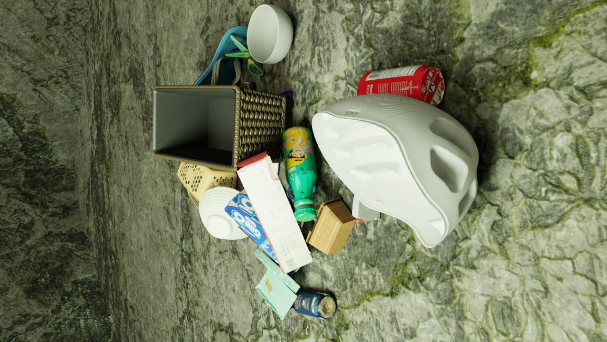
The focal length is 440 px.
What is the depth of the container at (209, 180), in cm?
132.2
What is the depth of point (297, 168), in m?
0.909
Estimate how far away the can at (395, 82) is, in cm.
74.7
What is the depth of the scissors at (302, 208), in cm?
103.8
